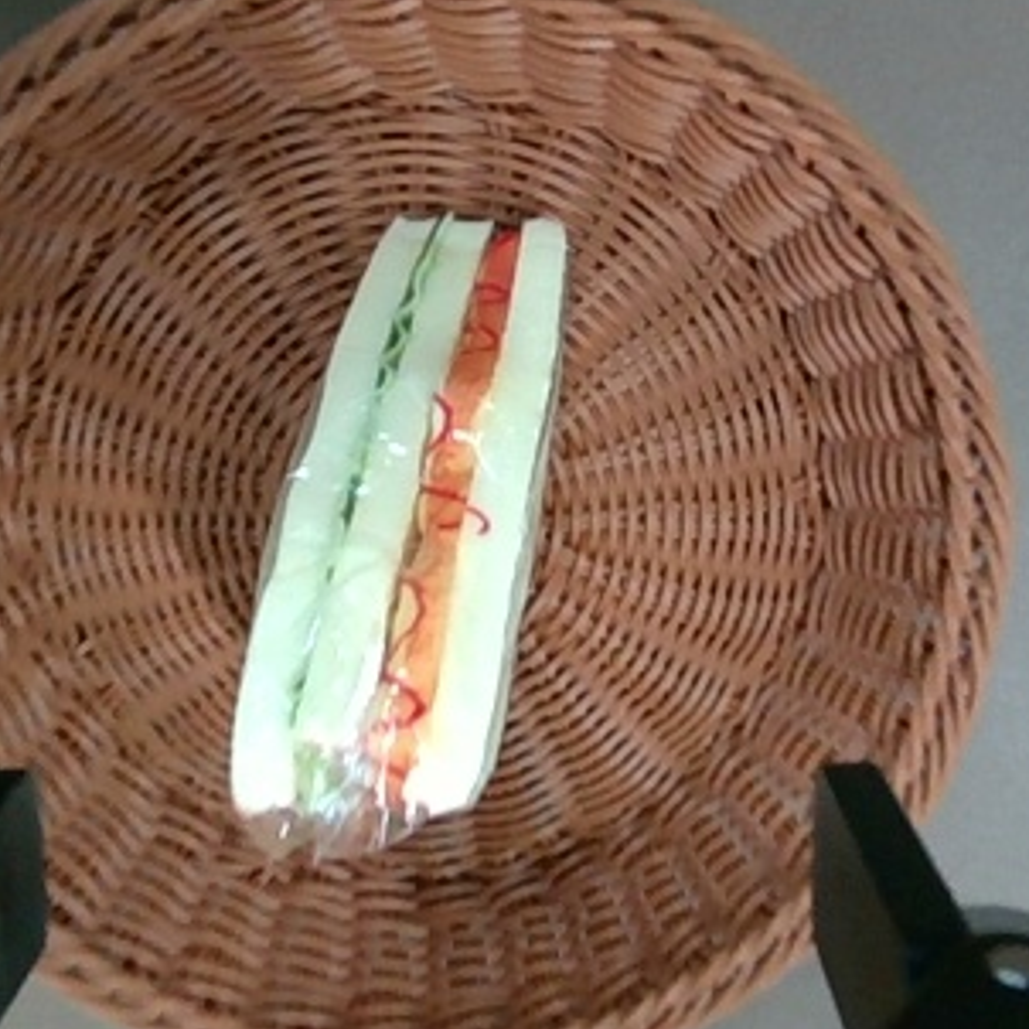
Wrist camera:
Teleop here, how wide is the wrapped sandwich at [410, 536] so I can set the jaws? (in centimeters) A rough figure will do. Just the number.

6

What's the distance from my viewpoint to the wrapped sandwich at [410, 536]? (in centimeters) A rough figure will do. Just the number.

28

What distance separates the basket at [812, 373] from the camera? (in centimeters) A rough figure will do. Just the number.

36

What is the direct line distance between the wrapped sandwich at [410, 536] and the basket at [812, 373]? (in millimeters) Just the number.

129

